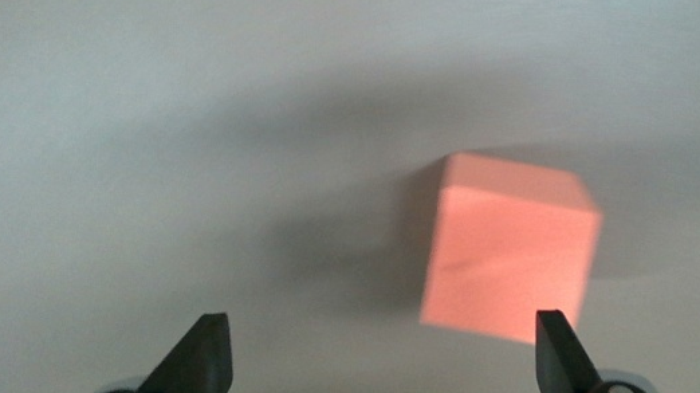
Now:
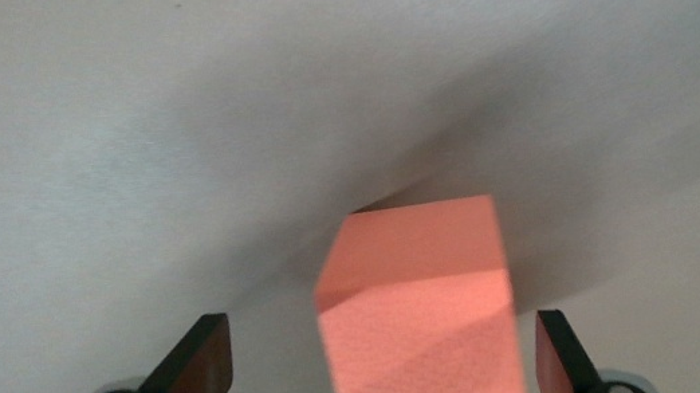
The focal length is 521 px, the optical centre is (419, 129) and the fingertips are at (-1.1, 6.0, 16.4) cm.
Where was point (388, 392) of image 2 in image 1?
[475, 280]
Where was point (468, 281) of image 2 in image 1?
[566, 215]
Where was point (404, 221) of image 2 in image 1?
[506, 167]
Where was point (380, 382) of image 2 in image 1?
[473, 267]
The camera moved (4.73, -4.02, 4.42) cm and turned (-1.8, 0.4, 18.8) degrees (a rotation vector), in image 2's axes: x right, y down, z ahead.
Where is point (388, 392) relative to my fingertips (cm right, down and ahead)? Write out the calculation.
Match in image 1: (475, 280)
Lens distortion: small
With the camera's turn undone = (475, 280) rotated by (1.8, -0.4, -18.8) degrees = (514, 237)
Shift in y = 237 - 392 = -155 px
Pixels from centre = 237 - 129 = 108 px
Depth = (focal length * move down - pixels from centre * move ahead) / shift = (521 * (-4.02) - 108 * 4.42) / (-155) = (-2094.42 - 477.36) / (-155) = -2571.78 / (-155) = 16.6 cm
Right of the camera = (x - centre x) * depth / focal length = (388 - 419) * 16.6 / 521 = -1.0 cm
Down from the camera = (y - centre y) * depth / focal length = (392 - 129) * 16.6 / 521 = 8.4 cm
From the fingertips = (right, down, depth) - fingertips = (-1.0, 8.4, 16.6) - (-1.1, 6.0, 16.4) = (0.1, 2.4, 0.2) cm
Between the fingers? no
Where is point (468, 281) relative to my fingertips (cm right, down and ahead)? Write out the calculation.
Match in image 1: (566, 215)
Lens distortion: small
With the camera's turn undone = (566, 215) rotated by (1.8, -0.4, -18.8) degrees = (579, 147)
Shift in y = 147 - 281 = -134 px
Pixels from centre = 147 - 129 = 18 px
Depth = (focal length * move down - pixels from centre * move ahead) / shift = (521 * (-4.02) - 18 * 4.42) / (-134) = (-2094.42 - 79.56) / (-134) = -2173.98 / (-134) = 16.2 cm
Right of the camera = (x - centre x) * depth / focal length = (468 - 419) * 16.2 / 521 = 1.5 cm
Down from the camera = (y - centre y) * depth / focal length = (281 - 129) * 16.2 / 521 = 4.7 cm
From the fingertips = (right, down, depth) - fingertips = (1.5, 4.7, 16.2) - (-1.1, 6.0, 16.4) = (2.6, -1.3, -0.2) cm
Between the fingers? maybe
